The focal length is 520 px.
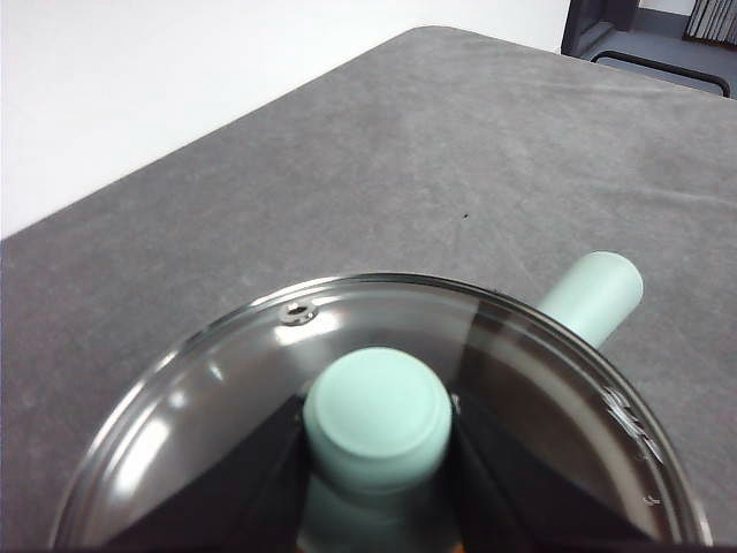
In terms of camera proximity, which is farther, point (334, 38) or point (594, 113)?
point (334, 38)

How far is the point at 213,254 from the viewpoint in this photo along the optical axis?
41.6 centimetres

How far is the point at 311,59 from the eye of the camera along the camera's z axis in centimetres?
62.9

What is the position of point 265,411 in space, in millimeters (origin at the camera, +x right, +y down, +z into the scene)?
(-38, 46, 177)

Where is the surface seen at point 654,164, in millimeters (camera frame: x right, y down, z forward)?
(268, -109, 508)

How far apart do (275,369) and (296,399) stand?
7.5cm

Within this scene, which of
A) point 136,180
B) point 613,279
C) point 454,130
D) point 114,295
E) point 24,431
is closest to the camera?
point 613,279

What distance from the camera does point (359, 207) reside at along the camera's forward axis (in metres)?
0.459

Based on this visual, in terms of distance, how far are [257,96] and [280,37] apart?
0.068 metres

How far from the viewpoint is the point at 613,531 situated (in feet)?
0.223

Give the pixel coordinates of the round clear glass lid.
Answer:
(207, 403)

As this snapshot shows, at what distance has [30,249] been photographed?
0.420m

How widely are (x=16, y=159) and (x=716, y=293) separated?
0.546 meters

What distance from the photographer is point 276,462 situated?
8.9 cm

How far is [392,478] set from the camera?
0.101m

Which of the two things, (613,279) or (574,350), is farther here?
(613,279)

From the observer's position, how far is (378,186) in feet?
1.582

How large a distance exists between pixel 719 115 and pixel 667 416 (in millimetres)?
420
